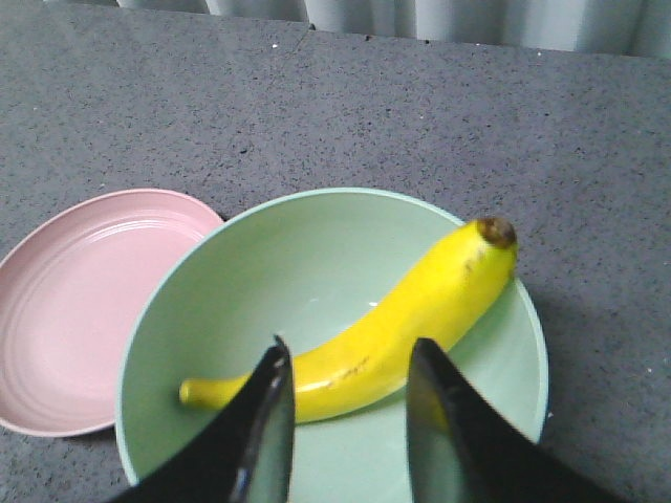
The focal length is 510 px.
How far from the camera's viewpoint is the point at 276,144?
479 mm

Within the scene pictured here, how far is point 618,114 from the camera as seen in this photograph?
1.417 ft

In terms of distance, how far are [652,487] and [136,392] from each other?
10.51 inches

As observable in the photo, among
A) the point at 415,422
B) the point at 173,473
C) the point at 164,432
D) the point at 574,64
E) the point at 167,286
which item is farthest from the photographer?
the point at 574,64

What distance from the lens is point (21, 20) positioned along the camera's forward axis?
0.722 meters

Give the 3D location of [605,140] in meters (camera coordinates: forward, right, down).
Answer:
(0.417, 0.214, -0.080)

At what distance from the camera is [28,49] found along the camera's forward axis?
2.182 ft

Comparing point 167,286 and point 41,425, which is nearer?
point 167,286

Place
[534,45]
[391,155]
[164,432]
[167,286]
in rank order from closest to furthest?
[164,432], [167,286], [391,155], [534,45]

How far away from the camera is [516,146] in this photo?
1.407 feet

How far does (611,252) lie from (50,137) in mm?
534

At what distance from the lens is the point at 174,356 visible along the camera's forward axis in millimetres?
281

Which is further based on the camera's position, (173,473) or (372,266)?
(372,266)

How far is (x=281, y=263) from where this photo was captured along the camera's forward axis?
319mm

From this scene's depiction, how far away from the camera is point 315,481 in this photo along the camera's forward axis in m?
0.283

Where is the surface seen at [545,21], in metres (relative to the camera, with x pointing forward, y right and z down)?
(0.501, 0.199, -0.212)

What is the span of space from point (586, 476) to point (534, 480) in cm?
25.4

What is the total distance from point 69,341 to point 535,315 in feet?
1.048

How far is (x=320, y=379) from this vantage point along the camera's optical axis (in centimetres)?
28.0

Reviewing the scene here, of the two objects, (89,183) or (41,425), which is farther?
(89,183)

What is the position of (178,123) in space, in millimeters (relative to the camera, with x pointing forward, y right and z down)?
(522, -163, -119)

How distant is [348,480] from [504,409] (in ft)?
0.331

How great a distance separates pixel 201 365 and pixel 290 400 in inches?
8.14
